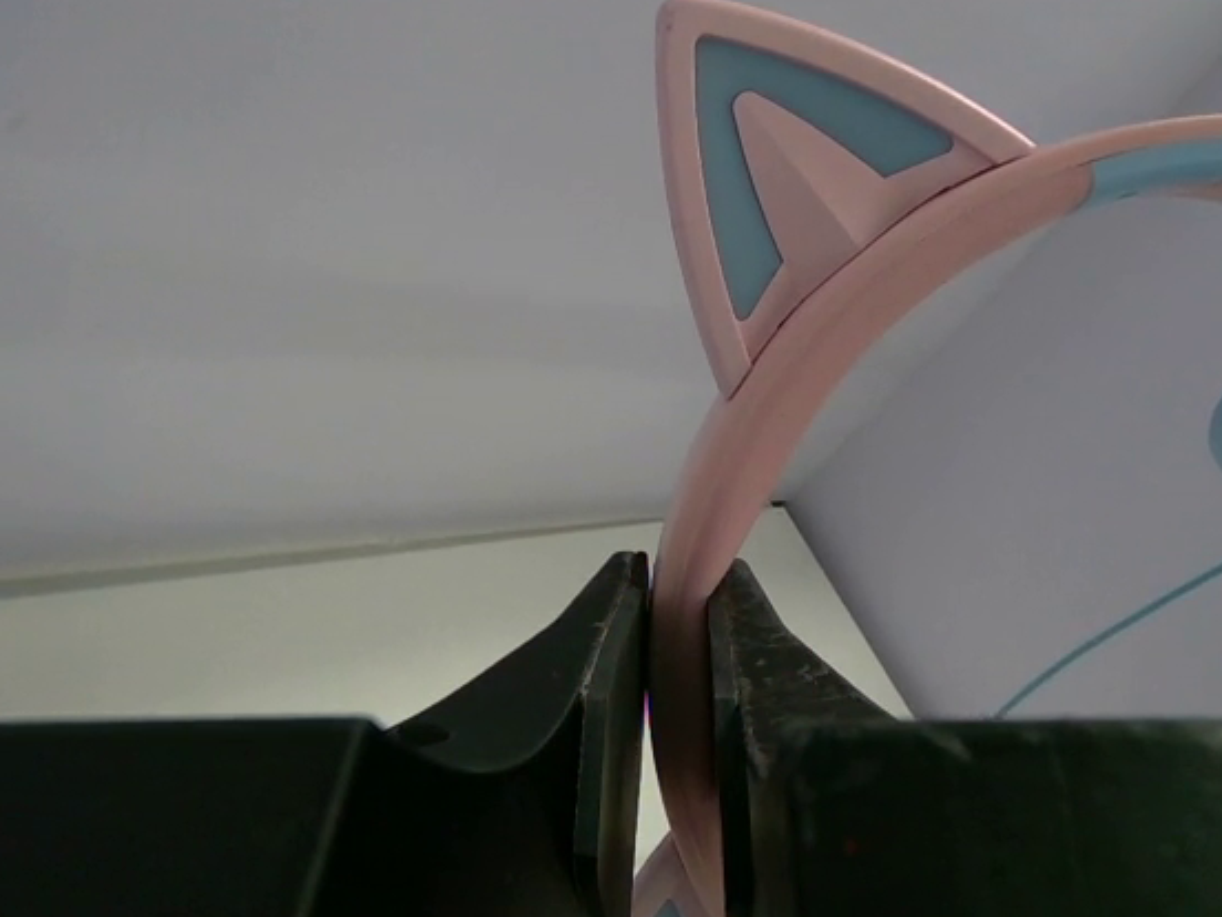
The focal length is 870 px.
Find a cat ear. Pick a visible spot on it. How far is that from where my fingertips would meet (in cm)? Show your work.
Where the fingertips would meet: at (678, 569), depth: about 14.9 cm
Cat ear: at (806, 140), depth: about 11.7 cm
Ahead = object depth - fingertip depth = 11.7 - 14.9 = -3.2 cm
Right of the fingertips: about 1.9 cm
Down from the fingertips: about -6.1 cm
Distance = sqrt(ahead^2 + right^2 + down^2) = sqrt((-3.2)^2 + 1.9^2 + (-6.1)^2) = 7.1 cm
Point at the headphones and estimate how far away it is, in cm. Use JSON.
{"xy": [835, 184], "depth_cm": 11.8}
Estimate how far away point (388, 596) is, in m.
0.754
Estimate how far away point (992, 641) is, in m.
0.968
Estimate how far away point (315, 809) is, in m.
0.034
